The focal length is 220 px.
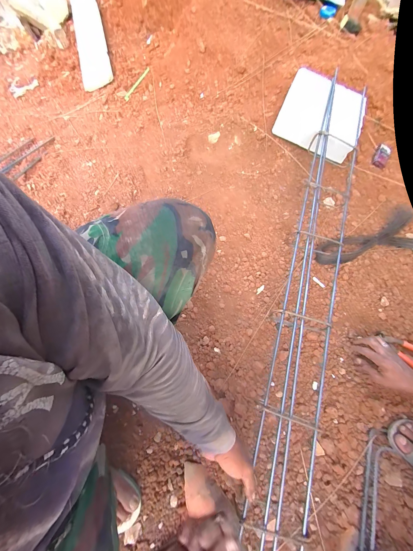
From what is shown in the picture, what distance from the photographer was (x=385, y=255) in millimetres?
799

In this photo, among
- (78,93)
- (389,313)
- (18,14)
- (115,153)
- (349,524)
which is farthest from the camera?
(18,14)

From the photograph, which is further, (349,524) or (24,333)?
(349,524)

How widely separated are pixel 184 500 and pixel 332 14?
2.159m

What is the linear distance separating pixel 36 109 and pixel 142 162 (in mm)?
815

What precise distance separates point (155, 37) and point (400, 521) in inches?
91.43

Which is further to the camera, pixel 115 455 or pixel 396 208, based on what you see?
pixel 396 208

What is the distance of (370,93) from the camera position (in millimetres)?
947

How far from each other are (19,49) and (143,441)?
2310 mm

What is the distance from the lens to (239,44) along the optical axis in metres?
1.095

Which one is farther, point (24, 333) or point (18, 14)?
point (18, 14)

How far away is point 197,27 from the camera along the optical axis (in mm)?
1149

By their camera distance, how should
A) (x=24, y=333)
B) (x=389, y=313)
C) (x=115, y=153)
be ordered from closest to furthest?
1. (x=24, y=333)
2. (x=389, y=313)
3. (x=115, y=153)

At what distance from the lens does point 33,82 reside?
1.274 m

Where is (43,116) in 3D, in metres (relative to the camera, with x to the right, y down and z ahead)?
(-0.843, -0.825, 1.164)

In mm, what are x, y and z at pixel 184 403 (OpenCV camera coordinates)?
(-33, 185, 326)

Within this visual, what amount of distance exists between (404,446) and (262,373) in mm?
362

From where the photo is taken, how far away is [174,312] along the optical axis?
334mm

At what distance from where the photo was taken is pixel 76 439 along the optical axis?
17.8 cm

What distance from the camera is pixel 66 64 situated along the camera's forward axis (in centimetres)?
131.1

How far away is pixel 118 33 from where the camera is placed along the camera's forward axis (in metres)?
1.397

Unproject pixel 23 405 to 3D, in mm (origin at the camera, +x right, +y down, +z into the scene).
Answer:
(-114, 81, 140)

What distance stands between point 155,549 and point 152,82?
173.1cm
